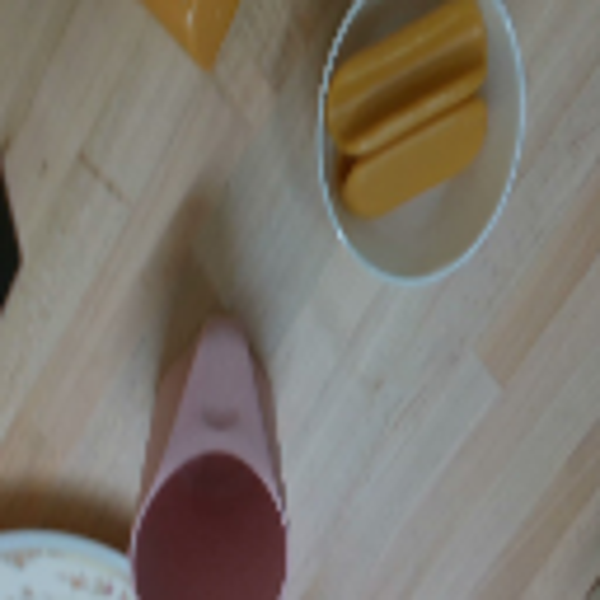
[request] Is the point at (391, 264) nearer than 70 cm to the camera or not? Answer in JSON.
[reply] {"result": true}
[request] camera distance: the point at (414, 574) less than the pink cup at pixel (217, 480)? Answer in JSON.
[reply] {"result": false}
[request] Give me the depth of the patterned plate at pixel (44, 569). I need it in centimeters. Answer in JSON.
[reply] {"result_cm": 37.5}
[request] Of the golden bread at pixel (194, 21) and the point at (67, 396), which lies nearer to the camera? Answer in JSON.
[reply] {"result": "golden bread at pixel (194, 21)"}
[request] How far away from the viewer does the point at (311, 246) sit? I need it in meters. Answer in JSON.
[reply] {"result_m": 0.352}
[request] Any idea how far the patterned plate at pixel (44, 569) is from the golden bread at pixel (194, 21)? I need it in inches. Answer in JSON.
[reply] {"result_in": 10.7}
